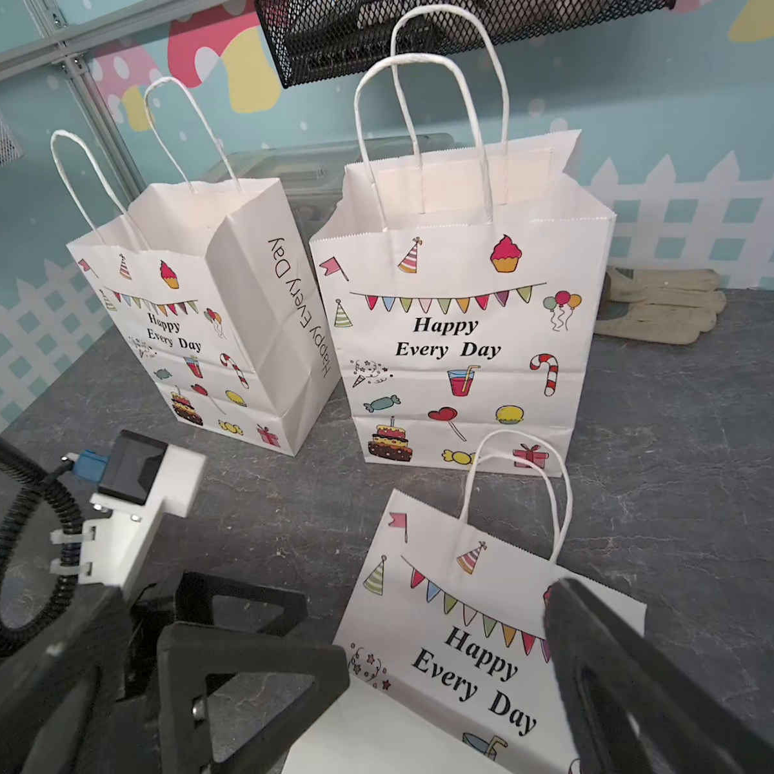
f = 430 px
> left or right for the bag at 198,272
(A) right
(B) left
B
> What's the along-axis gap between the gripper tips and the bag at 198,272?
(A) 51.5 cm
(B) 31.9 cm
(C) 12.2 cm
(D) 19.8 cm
B
